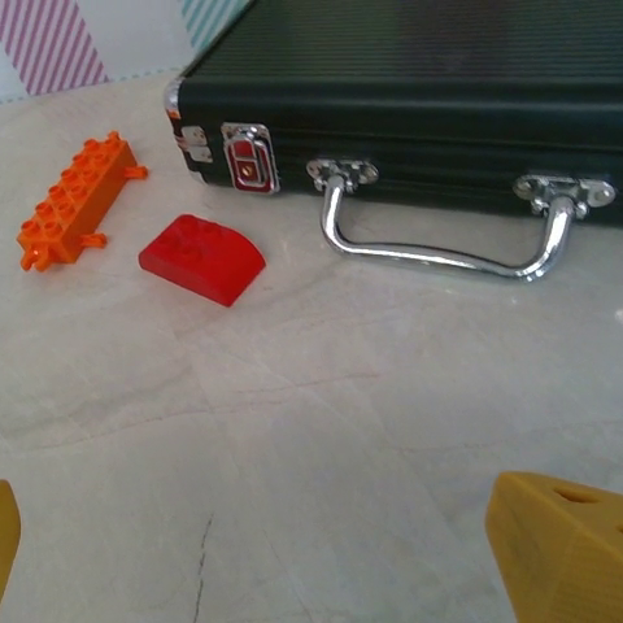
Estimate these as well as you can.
Swinging the camera right or left: which one points it more away from the metal handle?
A: left
B: right

A

If a sideways scanning beam hits the metal handle after the small red block near (204, 257), is it travelling toward the right or left?
A: right
B: left

A

If the photo were mistakenly rotated 180 degrees and then flipped left-to-right, which side of centre would the orange studded brick near (78, 200) be on, right or left?
A: left
B: right

A

From the viewpoint of someone looking back toward the camera, is the small red block near (204, 257) right of the orange studded brick near (78, 200)?
A: yes
B: no

B

